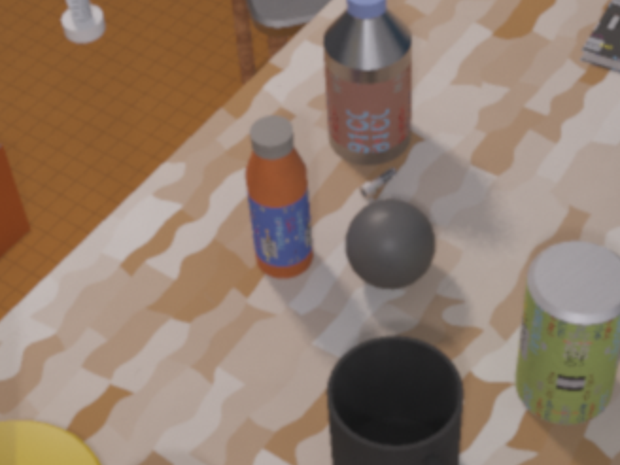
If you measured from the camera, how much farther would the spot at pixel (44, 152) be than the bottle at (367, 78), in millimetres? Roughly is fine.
1340
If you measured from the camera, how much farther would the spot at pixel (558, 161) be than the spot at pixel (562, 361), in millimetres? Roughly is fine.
217
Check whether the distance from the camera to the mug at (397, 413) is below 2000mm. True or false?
True
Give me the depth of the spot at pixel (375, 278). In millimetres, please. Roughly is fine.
933
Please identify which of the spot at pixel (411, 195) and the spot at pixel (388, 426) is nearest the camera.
spot at pixel (388, 426)
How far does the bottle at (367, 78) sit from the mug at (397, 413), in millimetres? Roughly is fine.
257
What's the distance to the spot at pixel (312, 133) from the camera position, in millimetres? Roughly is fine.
1078
